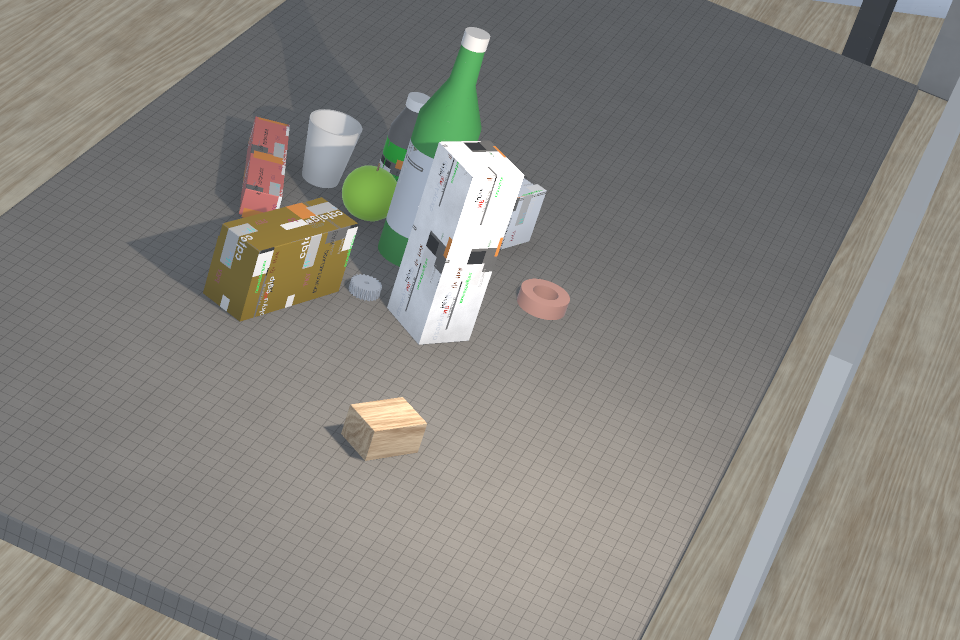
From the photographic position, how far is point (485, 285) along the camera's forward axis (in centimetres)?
279.7

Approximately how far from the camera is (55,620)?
10.357 feet

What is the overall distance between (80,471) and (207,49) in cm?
238.4

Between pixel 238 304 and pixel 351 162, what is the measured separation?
45.8cm

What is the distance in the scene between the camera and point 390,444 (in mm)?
2575

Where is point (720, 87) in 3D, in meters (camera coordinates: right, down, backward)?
(0.359, -0.347, -3.678)

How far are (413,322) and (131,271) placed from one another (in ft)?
1.059

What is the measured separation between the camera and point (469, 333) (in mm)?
2829

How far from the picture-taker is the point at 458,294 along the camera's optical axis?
9.129 ft

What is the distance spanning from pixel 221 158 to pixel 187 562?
825 mm

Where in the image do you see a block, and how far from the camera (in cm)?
(383, 428), 255.7 cm

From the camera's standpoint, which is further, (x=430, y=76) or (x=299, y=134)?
(x=430, y=76)

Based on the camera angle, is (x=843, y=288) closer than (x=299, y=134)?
No

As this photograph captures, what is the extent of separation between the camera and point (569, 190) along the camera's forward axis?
3.241m

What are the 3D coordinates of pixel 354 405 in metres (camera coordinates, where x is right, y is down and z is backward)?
(-0.131, 0.089, -2.578)

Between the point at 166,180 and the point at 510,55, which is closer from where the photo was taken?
the point at 166,180

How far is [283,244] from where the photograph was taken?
271.1 centimetres

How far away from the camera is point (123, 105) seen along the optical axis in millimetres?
4405
